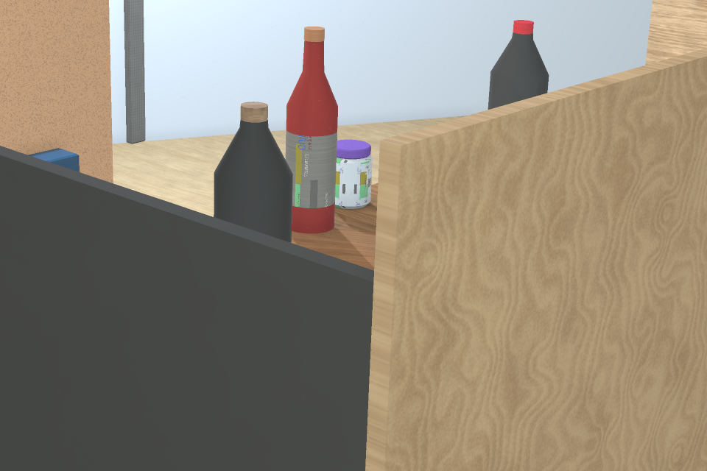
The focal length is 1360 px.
Point (333, 167) sits 201 cm from the camera.
From the look of it, the bottle near (312, 140) is 198 cm from the camera.
Between the jar near (353, 174) and point (297, 398), the more distant from the lens is the jar near (353, 174).
